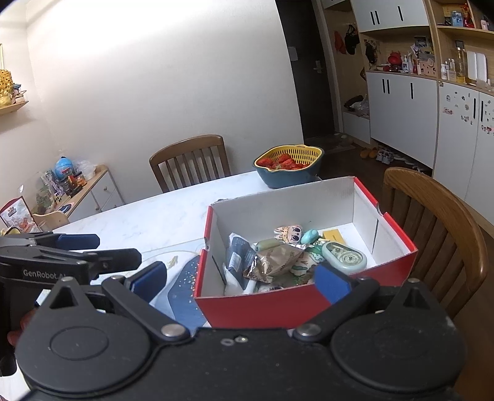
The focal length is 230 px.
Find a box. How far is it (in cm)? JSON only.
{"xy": [340, 204], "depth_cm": 42.2}
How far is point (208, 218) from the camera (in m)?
0.386
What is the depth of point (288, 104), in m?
1.311
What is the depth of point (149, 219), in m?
0.654
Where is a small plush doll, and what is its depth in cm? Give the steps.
Position in the image: (290, 234)
Edges: (274, 237), (302, 233)
Apparent size = √((302 − 274)² + (237 − 233)²) = 28 px
Physical size ≈ 5.3 cm
Distance = focal length × physical size ÷ apparent size = 230 × 5.3 ÷ 28 = 43.5 cm
